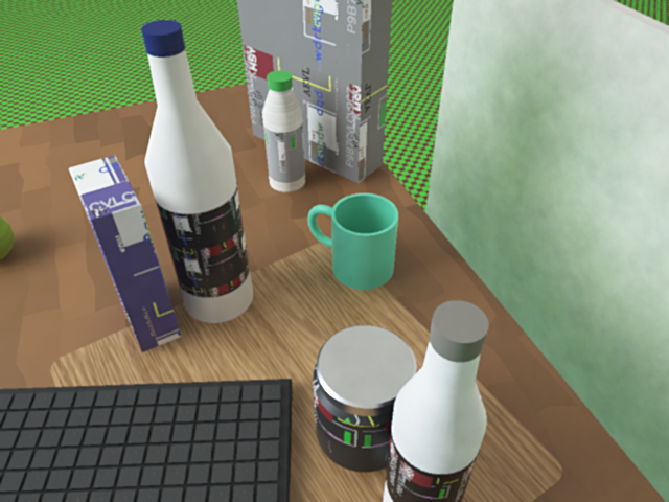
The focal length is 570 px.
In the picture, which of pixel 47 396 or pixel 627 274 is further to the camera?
pixel 627 274

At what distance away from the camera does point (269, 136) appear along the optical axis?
726mm

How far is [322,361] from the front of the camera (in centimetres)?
44.8

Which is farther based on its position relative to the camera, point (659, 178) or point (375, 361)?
point (659, 178)

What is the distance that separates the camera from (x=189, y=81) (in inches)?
18.00

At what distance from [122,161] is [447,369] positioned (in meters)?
0.67

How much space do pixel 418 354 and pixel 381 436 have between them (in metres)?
0.15

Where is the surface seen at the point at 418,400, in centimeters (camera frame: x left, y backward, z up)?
(-5.1, -34.7, -9.1)

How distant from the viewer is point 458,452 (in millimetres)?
351

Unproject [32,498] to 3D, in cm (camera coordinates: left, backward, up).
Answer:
(24.1, -45.5, -19.7)

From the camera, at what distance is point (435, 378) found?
1.074 ft

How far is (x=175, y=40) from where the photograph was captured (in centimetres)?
42.8

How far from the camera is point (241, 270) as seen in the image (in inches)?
23.04

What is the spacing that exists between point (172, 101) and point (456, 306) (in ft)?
0.93

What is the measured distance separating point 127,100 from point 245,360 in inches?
89.79

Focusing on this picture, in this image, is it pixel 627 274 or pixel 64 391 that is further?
pixel 627 274

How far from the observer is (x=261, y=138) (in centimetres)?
87.4
